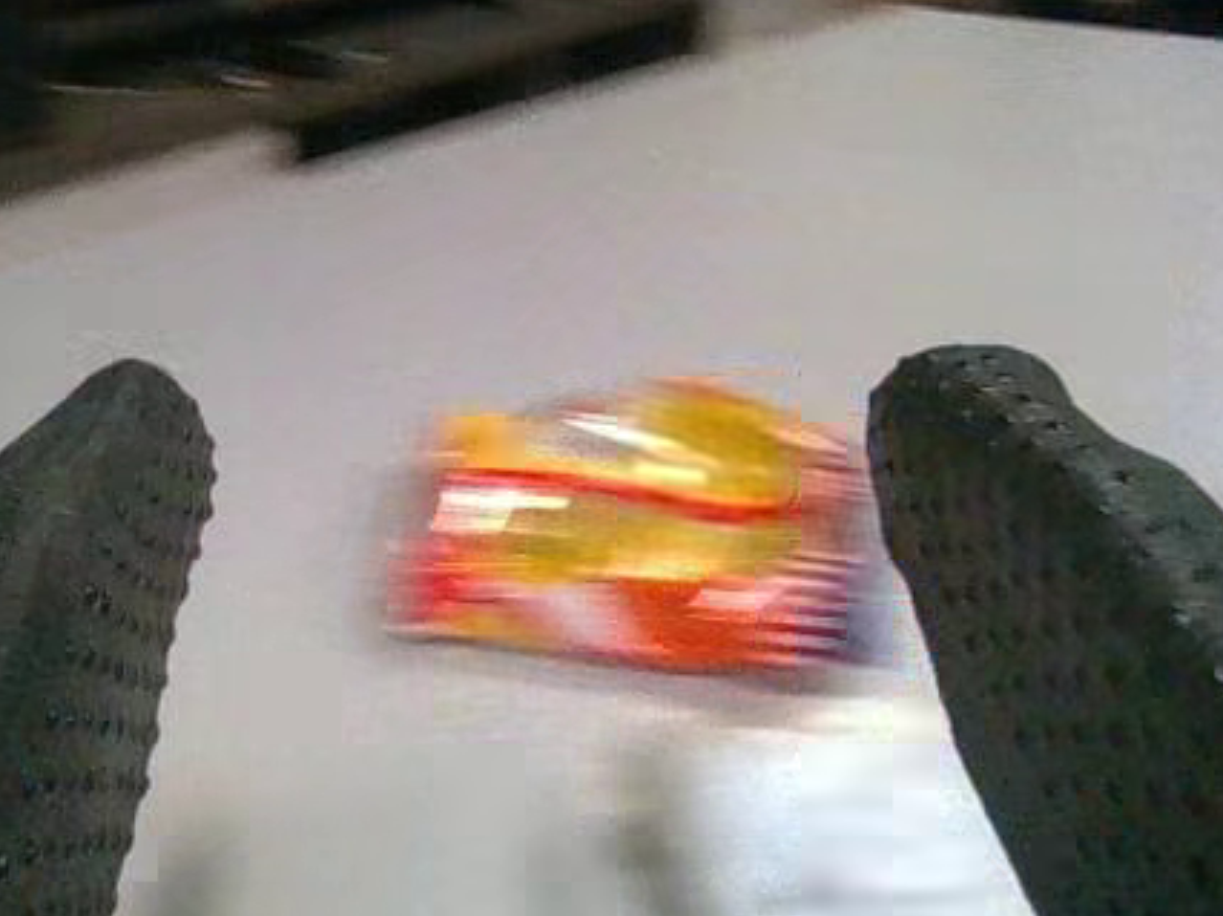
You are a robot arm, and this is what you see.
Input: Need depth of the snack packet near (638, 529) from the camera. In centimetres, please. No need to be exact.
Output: approx. 25 cm
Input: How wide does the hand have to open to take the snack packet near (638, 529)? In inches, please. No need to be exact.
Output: approx. 4 in
